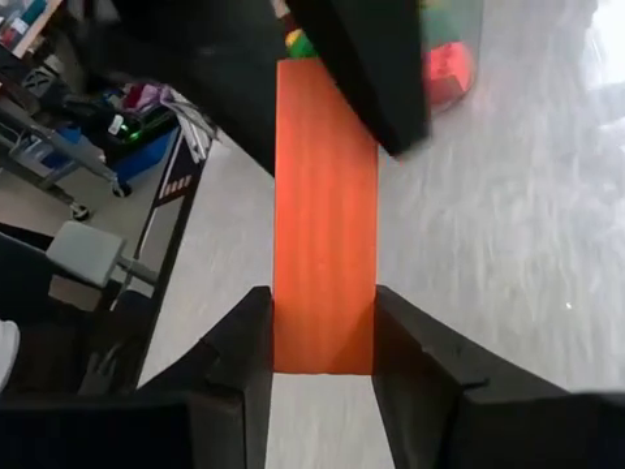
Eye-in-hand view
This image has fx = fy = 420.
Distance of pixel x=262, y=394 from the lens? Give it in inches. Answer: Pixel x=262, y=394 has a depth from the camera of 3.1 in.
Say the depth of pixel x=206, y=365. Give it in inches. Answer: Pixel x=206, y=365 sits 2.5 in from the camera.
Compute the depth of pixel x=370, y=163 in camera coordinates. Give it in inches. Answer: From where the picture was taken, pixel x=370, y=163 is about 3.8 in away.
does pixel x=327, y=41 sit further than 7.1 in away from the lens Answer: no
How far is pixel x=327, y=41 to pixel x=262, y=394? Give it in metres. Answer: The estimated distance from pixel x=262, y=394 to pixel x=327, y=41 is 0.070 m.
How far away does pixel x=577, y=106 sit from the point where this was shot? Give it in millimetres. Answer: Seen from the camera, pixel x=577, y=106 lies at a depth of 255 mm.
